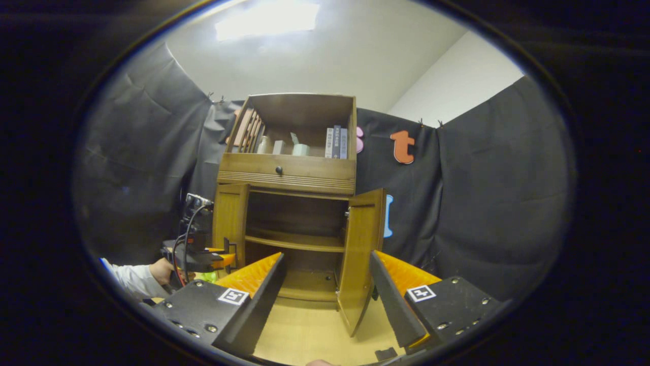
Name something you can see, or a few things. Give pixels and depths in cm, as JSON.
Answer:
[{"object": "shoe cabinet", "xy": [300, 223], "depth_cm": 96.5}]

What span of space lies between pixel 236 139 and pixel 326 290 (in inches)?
43.82

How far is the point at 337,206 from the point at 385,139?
66.9 cm

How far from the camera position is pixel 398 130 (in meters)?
1.135

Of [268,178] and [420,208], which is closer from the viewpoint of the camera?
[268,178]

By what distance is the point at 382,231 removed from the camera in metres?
0.309

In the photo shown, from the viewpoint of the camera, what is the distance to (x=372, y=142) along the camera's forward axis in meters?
1.112

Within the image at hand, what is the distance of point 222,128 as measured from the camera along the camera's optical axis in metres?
0.974

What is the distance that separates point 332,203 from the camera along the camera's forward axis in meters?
0.998

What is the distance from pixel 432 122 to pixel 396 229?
1.261m

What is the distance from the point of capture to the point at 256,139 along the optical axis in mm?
974

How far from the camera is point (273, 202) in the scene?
96.6 centimetres

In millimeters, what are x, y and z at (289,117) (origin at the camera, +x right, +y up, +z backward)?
(-242, 520, -962)

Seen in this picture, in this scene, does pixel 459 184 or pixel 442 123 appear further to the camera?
pixel 442 123

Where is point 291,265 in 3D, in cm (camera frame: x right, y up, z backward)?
(-22.3, -57.5, -93.1)

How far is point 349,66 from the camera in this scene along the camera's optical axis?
168.8 cm

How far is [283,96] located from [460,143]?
1254 millimetres
